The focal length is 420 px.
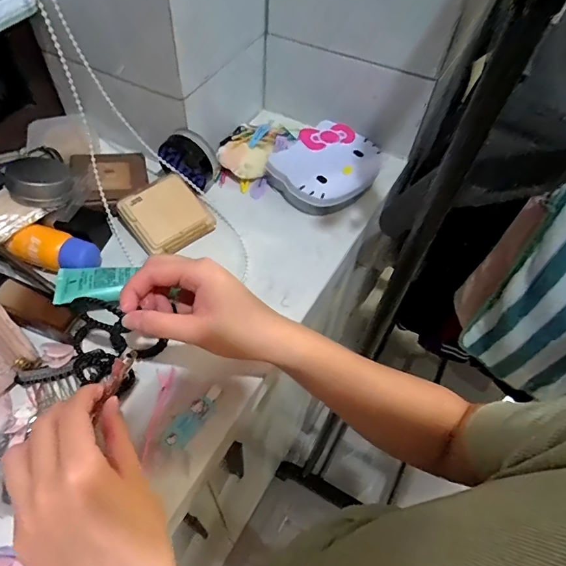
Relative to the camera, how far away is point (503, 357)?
0.770 m

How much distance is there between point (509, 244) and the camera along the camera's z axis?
28.36 inches

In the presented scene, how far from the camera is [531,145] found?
42.6 centimetres

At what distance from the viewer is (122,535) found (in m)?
0.202

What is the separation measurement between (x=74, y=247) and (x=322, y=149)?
0.933 feet

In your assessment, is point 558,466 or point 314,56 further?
point 314,56

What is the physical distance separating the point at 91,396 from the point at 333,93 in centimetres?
45.0

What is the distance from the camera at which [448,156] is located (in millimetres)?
458

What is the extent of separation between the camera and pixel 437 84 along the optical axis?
0.466m

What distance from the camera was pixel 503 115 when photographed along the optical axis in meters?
0.395

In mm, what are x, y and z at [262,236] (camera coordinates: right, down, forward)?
(-24, -47, 439)

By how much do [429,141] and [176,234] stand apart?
33.2cm

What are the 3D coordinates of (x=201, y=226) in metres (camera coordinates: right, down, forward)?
(-0.086, -0.058, 0.436)

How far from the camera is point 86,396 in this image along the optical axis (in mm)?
239

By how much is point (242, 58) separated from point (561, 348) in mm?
635

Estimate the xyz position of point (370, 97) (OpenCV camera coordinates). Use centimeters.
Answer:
(9.5, -21.1, 51.6)

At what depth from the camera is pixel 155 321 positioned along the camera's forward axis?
0.276 m

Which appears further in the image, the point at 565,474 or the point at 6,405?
the point at 6,405

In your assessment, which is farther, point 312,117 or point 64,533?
point 312,117

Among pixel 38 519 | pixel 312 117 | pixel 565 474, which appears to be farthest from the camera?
pixel 312 117

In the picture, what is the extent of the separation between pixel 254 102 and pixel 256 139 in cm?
8.2

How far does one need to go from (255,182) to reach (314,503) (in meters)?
1.051

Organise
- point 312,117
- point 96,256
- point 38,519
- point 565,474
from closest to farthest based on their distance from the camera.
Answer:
point 38,519 → point 565,474 → point 96,256 → point 312,117
